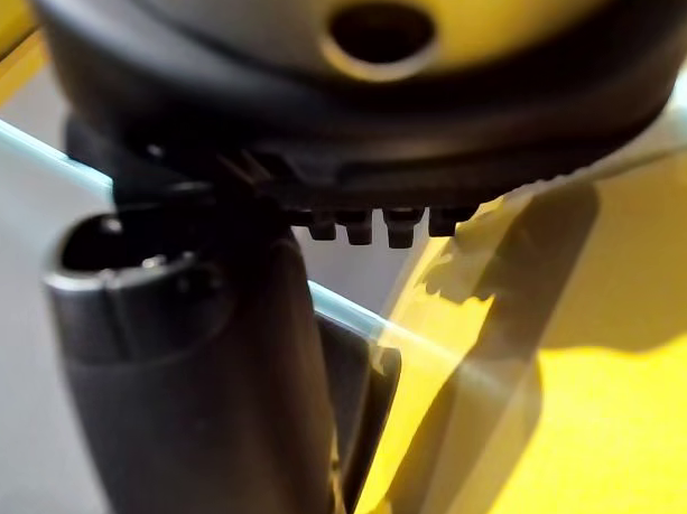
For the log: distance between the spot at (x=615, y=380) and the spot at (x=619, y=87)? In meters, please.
roughly 0.044 metres
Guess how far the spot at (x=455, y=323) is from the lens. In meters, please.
About 0.092 metres.
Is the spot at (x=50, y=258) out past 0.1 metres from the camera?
no
